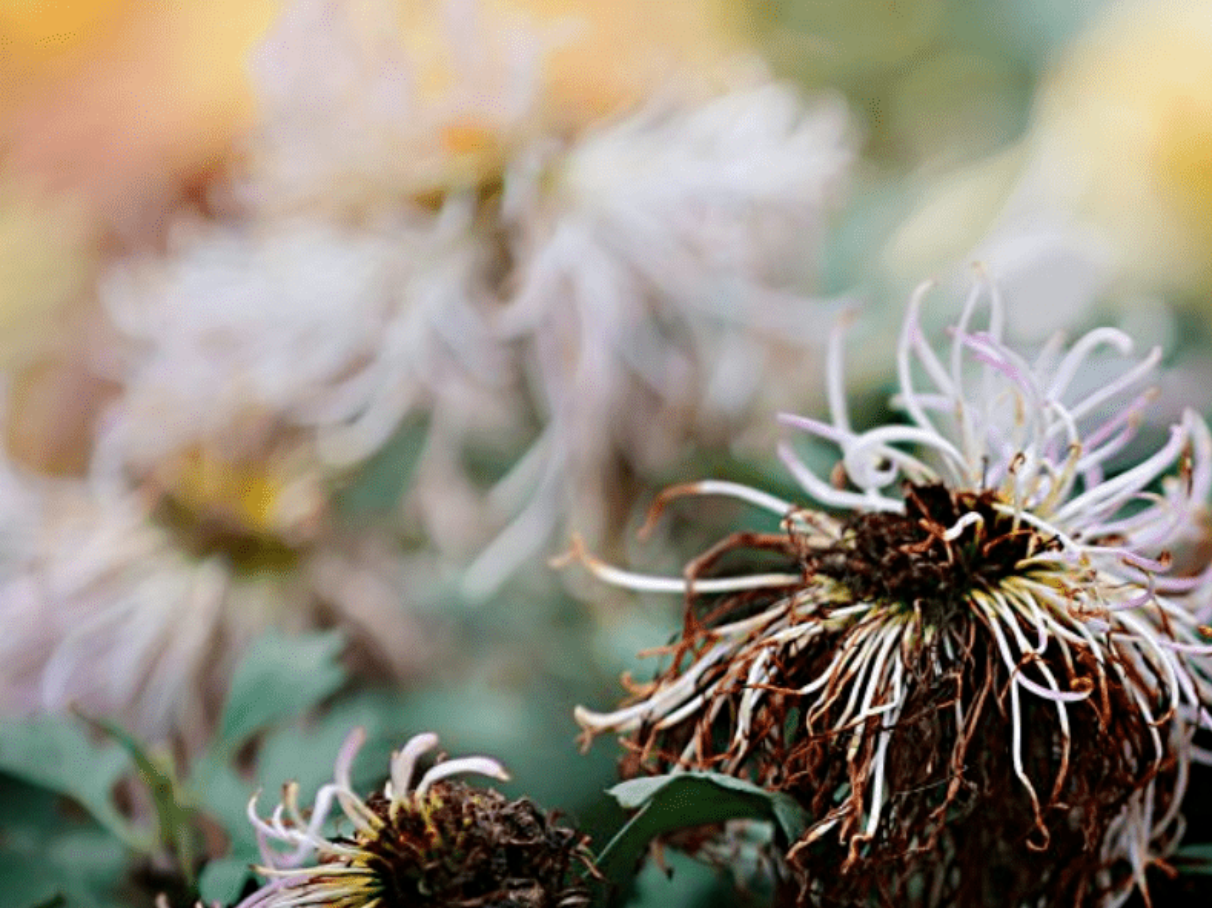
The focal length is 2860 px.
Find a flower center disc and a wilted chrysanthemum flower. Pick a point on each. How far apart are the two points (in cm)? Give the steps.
Flower center disc: pixel (931, 547), depth ≈ 28.5 cm
Wilted chrysanthemum flower: pixel (971, 667), depth ≈ 28.2 cm
Gap in the image plane ≈ 1.3 cm
Depth gap = 28.5 - 28.2 = 0.3 cm
Distance = √(gap in the image plane² + depth gap²) = √(1.3² + 0.3²) = 1.3 cm
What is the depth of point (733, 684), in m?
0.287
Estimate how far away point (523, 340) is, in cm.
44.3
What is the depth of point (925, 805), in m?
0.280
